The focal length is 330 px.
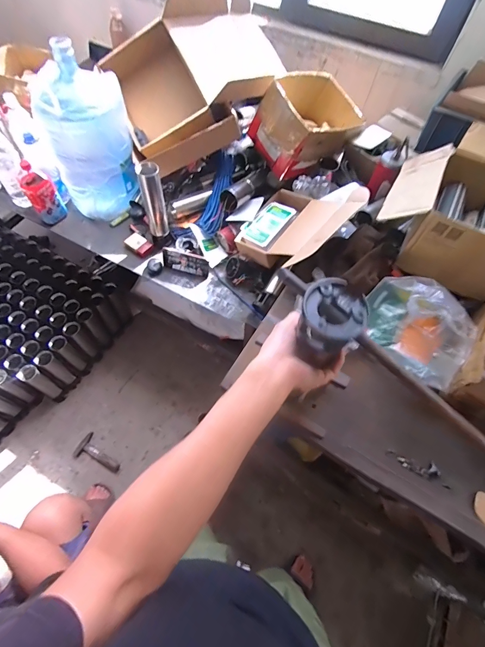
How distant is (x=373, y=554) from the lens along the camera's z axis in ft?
4.354

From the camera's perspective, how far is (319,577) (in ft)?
4.249

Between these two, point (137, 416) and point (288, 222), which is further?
point (137, 416)

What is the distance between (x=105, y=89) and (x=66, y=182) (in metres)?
0.353

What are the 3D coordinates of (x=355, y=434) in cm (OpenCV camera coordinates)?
(27.7, 27.1, 80.8)

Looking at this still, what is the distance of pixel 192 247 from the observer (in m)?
1.154

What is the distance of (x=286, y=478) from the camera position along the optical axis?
53.74 inches

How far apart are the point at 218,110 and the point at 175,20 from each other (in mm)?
328

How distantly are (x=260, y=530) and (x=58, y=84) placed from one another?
67.44 inches

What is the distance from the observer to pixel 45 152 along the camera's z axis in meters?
1.156

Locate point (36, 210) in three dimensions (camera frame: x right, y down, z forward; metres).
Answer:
(-0.729, -0.401, 1.170)

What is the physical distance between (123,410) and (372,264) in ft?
4.067

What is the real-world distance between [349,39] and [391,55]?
0.194m

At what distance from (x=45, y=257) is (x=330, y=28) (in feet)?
5.287

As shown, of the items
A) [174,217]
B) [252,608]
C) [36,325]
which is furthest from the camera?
[36,325]

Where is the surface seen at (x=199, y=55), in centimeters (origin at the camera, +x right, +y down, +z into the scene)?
(-15.8, -97.9, 121.1)

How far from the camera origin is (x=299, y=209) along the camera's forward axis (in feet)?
3.670

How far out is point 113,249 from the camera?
1320 mm

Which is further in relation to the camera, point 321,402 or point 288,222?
point 288,222

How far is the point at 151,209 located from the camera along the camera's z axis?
42.26 inches

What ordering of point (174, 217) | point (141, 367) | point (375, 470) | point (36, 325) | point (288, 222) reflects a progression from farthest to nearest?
point (141, 367) → point (36, 325) → point (174, 217) → point (288, 222) → point (375, 470)

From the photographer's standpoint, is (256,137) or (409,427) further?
(256,137)

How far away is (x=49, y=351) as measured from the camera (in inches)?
52.47
